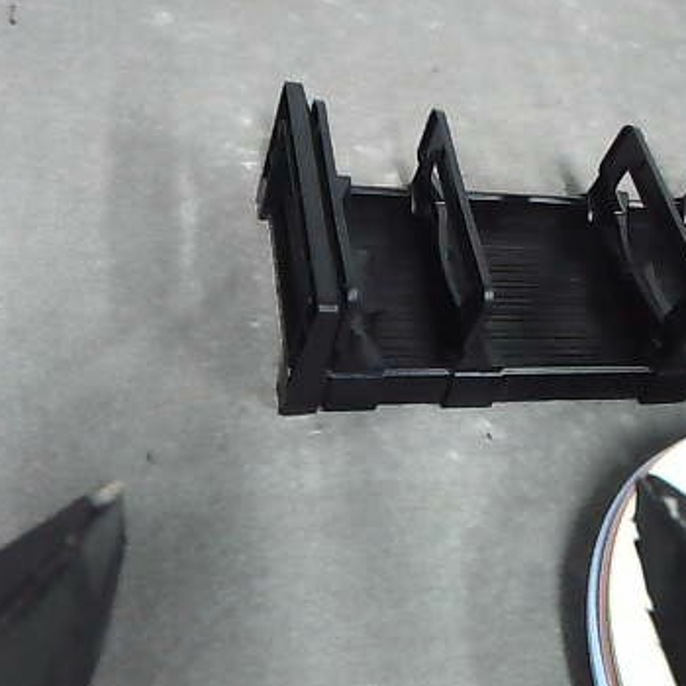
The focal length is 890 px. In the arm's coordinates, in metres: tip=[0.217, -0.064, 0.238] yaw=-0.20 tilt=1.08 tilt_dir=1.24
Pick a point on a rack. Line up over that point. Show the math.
Rack: pixel (310, 253)
Where the gripper would land: below the picture
Gap right in the picture: about 0.004 m
Gap up in the picture: about 0.165 m
Picture right, in the arm's axes = (cos(yaw), sin(yaw)) = (cos(-0.20), sin(-0.20)) = (0.980, -0.199)
Picture up, in the arm's axes = (-sin(yaw), cos(yaw)) = (0.199, 0.980)
Move = gap right * picture right + gap up * picture up = 0.004 * (0.980, -0.199) + 0.165 * (0.199, 0.980) = (0.037, 0.161) m
New position = tip + move = (0.217, -0.064) + (0.037, 0.161) = (0.254, 0.097) m
Distance to move = sqrt(0.037^2 + 0.161^2) = 0.165 m
Lined up before moving (within 0.02 m)? 0.165 >= 0.02, so no
